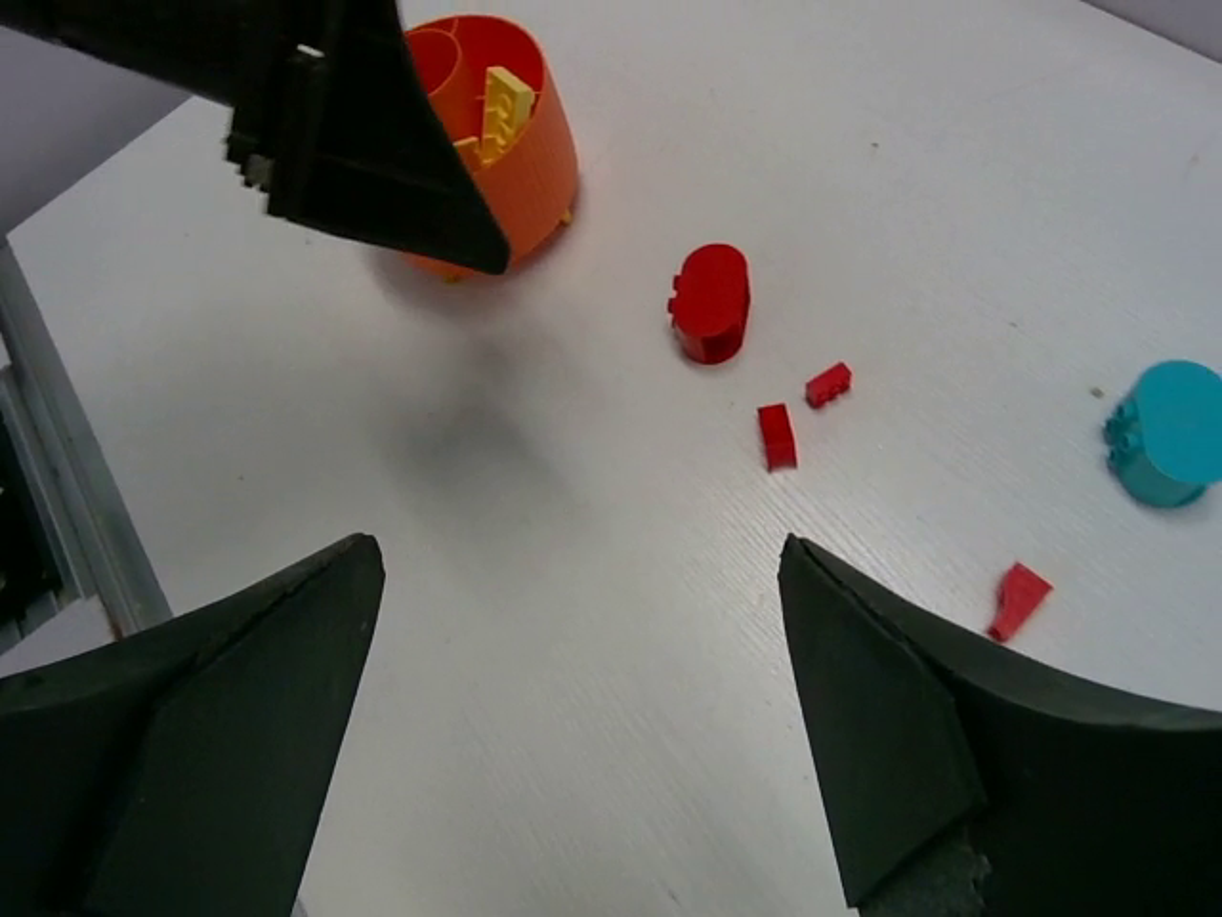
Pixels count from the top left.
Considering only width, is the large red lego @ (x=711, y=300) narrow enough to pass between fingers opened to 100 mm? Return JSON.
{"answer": true}
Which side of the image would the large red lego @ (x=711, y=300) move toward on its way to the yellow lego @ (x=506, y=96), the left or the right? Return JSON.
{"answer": "left"}
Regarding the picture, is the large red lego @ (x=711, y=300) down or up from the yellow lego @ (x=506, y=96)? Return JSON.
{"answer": "down"}
